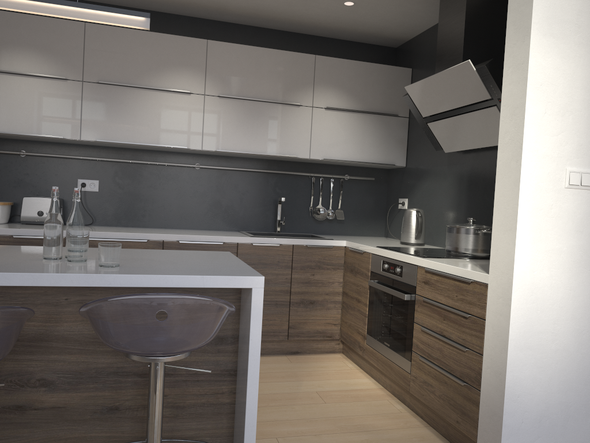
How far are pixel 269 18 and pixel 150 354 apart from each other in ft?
10.2

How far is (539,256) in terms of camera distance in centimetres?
206

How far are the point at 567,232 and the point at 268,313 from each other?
2.11 metres

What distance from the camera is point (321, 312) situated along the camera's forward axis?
374cm

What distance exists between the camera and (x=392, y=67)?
13.4 ft

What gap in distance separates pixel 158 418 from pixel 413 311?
1.59m

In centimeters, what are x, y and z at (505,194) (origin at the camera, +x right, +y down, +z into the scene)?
(86, -11, 209)

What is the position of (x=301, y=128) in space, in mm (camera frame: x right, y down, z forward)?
(46, -712, 3912)

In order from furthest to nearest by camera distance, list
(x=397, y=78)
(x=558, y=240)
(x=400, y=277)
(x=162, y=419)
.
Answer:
(x=397, y=78), (x=400, y=277), (x=558, y=240), (x=162, y=419)

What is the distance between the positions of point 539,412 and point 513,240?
28.3 inches

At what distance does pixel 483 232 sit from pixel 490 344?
2.85 ft

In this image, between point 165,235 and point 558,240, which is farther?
point 165,235

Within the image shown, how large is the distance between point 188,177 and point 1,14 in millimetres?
1623

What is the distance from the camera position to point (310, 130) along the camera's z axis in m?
3.93

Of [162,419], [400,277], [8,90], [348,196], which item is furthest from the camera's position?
[348,196]

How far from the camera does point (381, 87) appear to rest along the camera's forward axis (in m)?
4.08

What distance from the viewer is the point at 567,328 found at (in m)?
2.11

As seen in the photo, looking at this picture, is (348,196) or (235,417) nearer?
(235,417)

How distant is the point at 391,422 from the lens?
2.65 m

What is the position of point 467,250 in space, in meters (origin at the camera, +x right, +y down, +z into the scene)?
(0.98, 0.16, 2.90)

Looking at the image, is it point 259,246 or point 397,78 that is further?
point 397,78

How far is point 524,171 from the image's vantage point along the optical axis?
2.02 m

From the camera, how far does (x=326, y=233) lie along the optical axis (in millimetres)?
4353
